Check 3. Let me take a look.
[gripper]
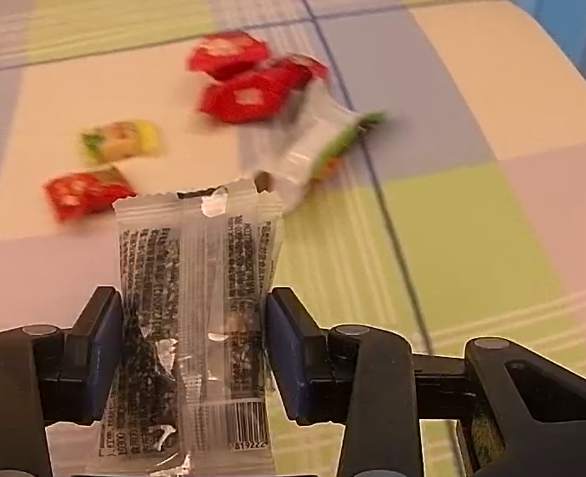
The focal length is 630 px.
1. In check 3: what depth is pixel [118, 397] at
5.2 inches
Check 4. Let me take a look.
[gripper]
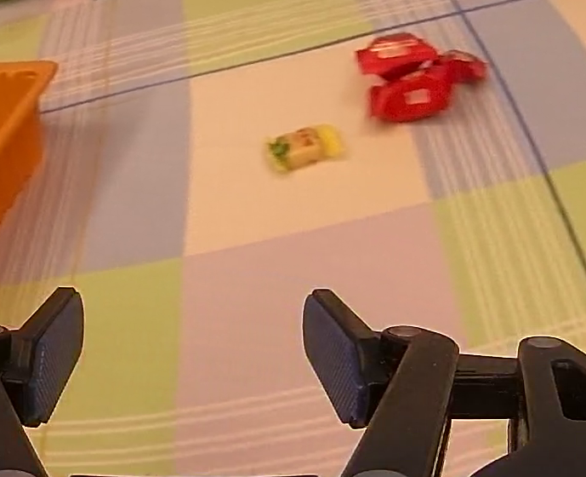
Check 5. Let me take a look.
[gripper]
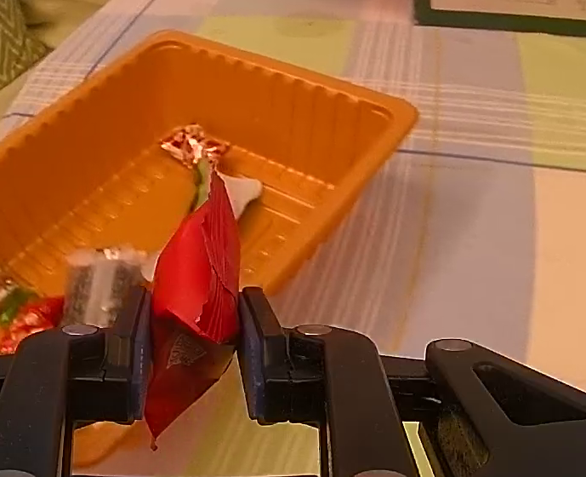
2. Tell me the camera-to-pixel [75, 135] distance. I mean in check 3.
14.9 inches
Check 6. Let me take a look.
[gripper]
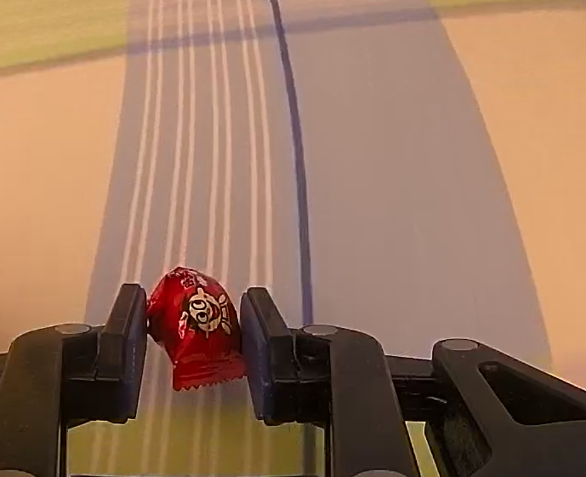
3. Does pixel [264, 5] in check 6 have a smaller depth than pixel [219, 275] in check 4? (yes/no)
Yes
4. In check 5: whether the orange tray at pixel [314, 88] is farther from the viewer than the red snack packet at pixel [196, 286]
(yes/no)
Yes
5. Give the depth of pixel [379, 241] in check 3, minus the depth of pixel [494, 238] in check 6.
4.3 inches
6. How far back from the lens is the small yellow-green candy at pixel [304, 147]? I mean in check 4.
15.5 inches
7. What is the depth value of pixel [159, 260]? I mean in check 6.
8.4 inches
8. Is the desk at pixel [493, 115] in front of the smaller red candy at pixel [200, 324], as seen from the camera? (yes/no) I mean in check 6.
No
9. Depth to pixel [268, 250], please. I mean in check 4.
14.4 inches
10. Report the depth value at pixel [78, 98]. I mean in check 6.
10.4 inches
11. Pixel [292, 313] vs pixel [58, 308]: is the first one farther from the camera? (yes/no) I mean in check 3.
No
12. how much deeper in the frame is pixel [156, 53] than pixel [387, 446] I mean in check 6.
8.2 inches
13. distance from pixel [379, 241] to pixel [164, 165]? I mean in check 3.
5.2 inches
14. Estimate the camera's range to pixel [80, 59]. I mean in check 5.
21.9 inches
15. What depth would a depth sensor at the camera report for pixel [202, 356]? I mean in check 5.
5.1 inches
